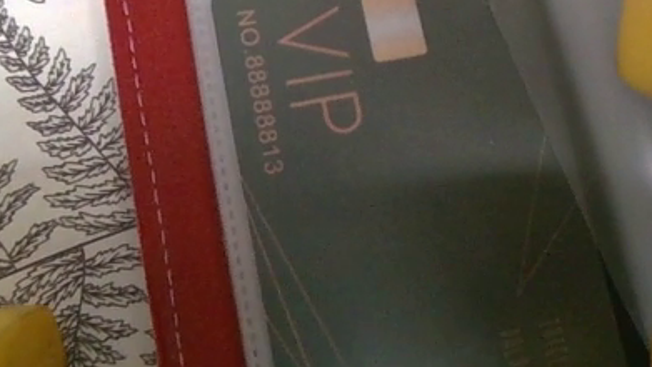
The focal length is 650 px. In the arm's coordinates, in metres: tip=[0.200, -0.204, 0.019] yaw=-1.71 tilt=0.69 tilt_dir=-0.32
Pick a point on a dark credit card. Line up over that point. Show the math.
Dark credit card: pixel (397, 241)
Spot straight below the gripper: (381, 328)
Offset right in the picture ≈ 0.002 m
Offset up in the picture ≈ 0.012 m
Picture right, in the arm's axes = (cos(yaw), sin(yaw)) = (cos(-1.71), sin(-1.71)) = (-0.139, -0.990)
Picture up, in the arm's axes = (-sin(yaw), cos(yaw)) = (0.990, -0.139)
Move = offset right * picture right + offset up * picture up = 0.002 * (-0.139, -0.990) + 0.012 * (0.990, -0.139) = (0.012, -0.004) m
Target = tip + move = (0.200, -0.204) + (0.012, -0.004) = (0.212, -0.208) m
Distance to move = sqrt(0.012^2 + (-0.004)^2) = 0.013 m
Lined up before moving (within 0.02 m)? 0.013 < 0.02, so yes
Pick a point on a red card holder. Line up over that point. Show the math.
Red card holder: pixel (155, 241)
Spot straight below the gripper: (381, 328)
Offset right in the picture ≈ -0.032 m
Offset up in the picture ≈ 0.013 m
Picture right, in the arm's axes = (cos(yaw), sin(yaw)) = (cos(-1.71), sin(-1.71)) = (-0.139, -0.990)
Picture up, in the arm's axes = (-sin(yaw), cos(yaw)) = (0.990, -0.139)
Move = offset right * picture right + offset up * picture up = -0.032 * (-0.139, -0.990) + 0.013 * (0.990, -0.139) = (0.017, 0.030) m
Target = tip + move = (0.200, -0.204) + (0.017, 0.030) = (0.217, -0.174) m
Distance to move = sqrt(0.017^2 + 0.030^2) = 0.034 m
Lined up before moving (within 0.02 m)? 0.034 >= 0.02, so no
